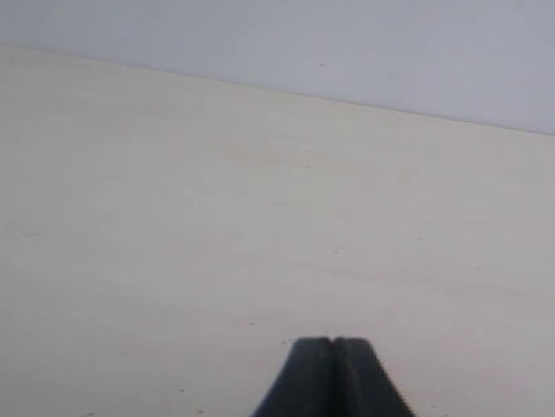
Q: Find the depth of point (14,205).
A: Its depth is about 46.6 centimeters.
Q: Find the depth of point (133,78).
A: Its depth is about 66.2 centimeters.
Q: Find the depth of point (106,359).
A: Its depth is about 36.0 centimeters.
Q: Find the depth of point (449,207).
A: Its depth is about 52.9 centimeters.
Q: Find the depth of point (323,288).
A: Its depth is about 42.8 centimeters.
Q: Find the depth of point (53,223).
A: Its depth is about 45.4 centimeters.
